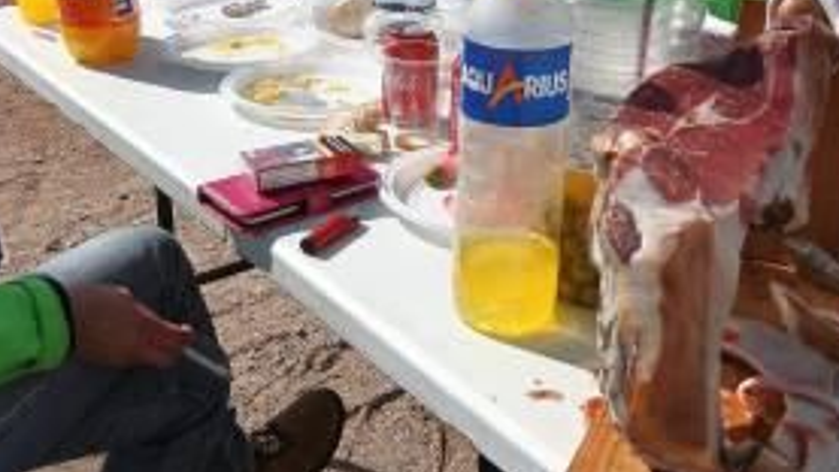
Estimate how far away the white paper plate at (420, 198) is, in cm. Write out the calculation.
Opposite edges: (440, 147), (441, 248)
Actual size ≈ 15.4 cm
Size in the image = sqrt((441 - 440)^2 + (248 - 147)^2) = 101 px
Focal length ≈ 1170 px
Depth = focal length * actual size / size in the image = 1170 * 15.4 / 101 = 178.4 cm
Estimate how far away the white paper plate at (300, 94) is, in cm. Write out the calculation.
Opposite edges: (222, 90), (377, 98)
Actual size ≈ 30.2 cm
Size in the image = sqrt((377 - 222)^2 + (98 - 90)^2) = 155 px
Depth = focal length * actual size / size in the image = 1170 * 30.2 / 155 = 228.0 cm
